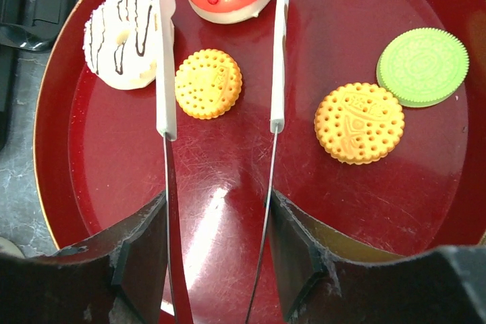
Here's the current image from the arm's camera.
### Suppose the white donut at column 120, row 46 moved straight down the image without any sideways drift. Would it end up in the left half of the frame?
yes

### Seen from the wrist camera, if the arm fetches the white donut at column 120, row 46 and brings it back to the gripper's starting point, is the trip out a move to the left?
yes

